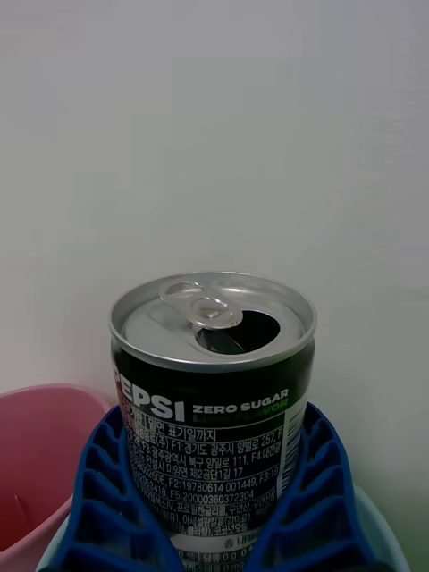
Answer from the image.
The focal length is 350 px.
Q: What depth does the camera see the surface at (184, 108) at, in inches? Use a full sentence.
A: In this image, the depth of the surface at (184, 108) is roughly 7.5 in.
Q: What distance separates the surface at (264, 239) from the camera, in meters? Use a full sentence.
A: From where the picture was taken, the surface at (264, 239) is about 0.195 m away.
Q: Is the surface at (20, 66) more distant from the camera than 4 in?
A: Yep.
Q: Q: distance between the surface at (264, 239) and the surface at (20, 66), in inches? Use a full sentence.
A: In the real scene, the surface at (264, 239) and the surface at (20, 66) are separated by 7.7 in, point to point.
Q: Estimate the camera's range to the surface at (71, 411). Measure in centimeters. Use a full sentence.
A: Seen from the camera, the surface at (71, 411) lies at a depth of 30.5 cm.
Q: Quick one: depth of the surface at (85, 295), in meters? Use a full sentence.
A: From the lens, the surface at (85, 295) is about 0.274 m away.
